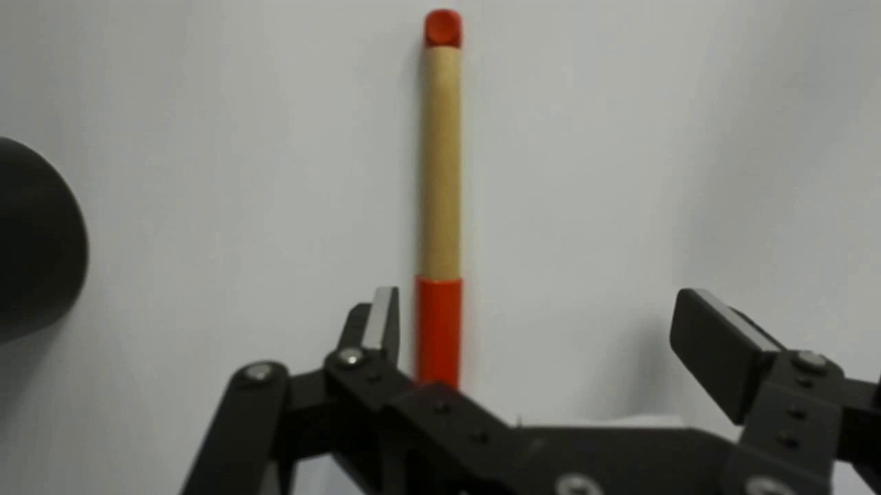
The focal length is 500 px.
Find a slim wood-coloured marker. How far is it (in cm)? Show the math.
Location: (441, 166)
Edge pixels: (420, 197), (461, 198)
Size in the image = sqrt((461 - 420)**2 + (198 - 197)**2) = 41 px
Real size ~ 1.5 cm
Depth = focal length * real size / size in the image = 500 * 1.5 / 41 = 18.3 cm
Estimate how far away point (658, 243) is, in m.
0.179
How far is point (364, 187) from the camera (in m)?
0.193
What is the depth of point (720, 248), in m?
0.176
